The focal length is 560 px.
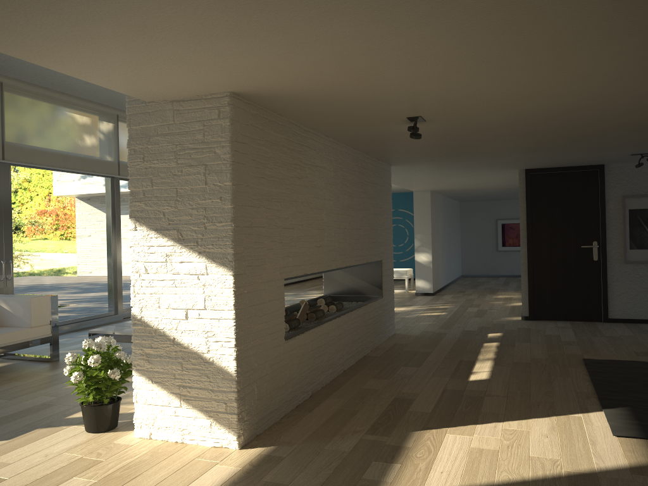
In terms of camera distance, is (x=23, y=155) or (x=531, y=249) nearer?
(x=23, y=155)

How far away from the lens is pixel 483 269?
47.3ft

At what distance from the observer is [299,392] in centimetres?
384

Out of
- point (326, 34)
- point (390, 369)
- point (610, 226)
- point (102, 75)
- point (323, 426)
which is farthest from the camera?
point (610, 226)

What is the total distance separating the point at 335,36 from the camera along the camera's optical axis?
2249 mm

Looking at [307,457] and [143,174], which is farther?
[143,174]

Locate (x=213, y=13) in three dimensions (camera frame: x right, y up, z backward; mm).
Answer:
(-392, 789, -1992)

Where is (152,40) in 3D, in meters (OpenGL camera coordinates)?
(-0.68, 0.78, -2.24)

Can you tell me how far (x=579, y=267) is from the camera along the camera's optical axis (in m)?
7.05

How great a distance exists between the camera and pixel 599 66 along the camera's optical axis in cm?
275

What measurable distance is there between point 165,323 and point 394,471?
58.6 inches

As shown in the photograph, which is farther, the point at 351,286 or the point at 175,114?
the point at 351,286

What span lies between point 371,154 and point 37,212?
416 centimetres

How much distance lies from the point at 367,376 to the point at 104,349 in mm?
2115

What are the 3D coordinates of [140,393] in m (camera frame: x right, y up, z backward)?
(-1.07, -0.92, -3.27)

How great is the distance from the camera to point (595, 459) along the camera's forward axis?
2820 millimetres

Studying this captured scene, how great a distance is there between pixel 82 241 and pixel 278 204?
15.9 feet

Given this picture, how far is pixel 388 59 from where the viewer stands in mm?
2557

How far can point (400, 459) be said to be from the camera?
113 inches

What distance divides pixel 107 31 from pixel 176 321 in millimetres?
1643

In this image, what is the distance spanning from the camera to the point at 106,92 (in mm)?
7122

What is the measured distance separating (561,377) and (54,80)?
6177 mm

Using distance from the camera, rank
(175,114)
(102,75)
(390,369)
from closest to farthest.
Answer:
(102,75) → (175,114) → (390,369)
